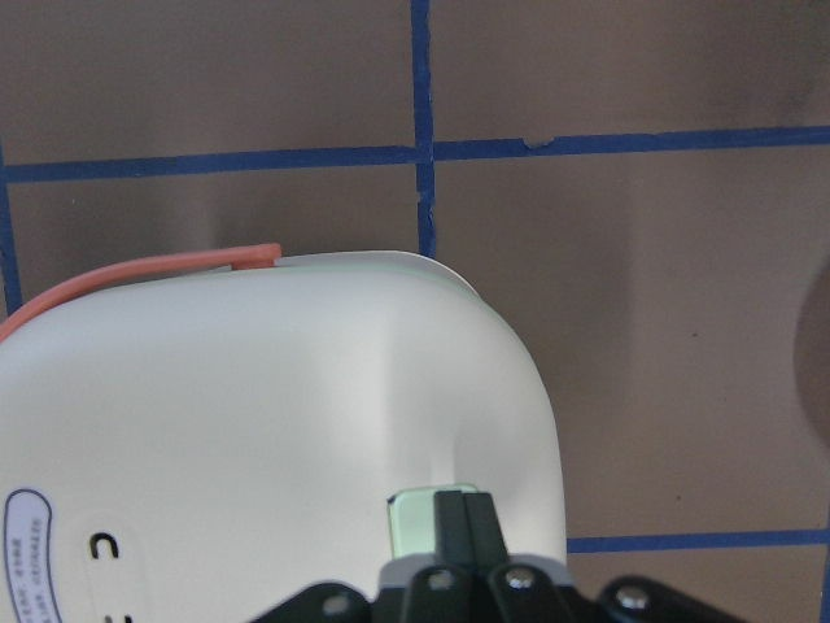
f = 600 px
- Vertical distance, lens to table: 13.4 inches.
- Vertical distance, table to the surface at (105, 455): 6.7 inches.
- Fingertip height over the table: 7.6 inches.
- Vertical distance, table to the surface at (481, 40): 0.0 inches.
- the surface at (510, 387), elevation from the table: 6.5 inches.
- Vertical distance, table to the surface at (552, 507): 6.6 inches.
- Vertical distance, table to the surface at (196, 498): 6.8 inches.
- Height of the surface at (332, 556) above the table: 6.9 inches.
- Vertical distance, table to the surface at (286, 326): 6.5 inches.
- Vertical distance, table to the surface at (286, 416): 6.7 inches.
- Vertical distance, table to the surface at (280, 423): 6.7 inches.
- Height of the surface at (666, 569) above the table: 0.0 inches.
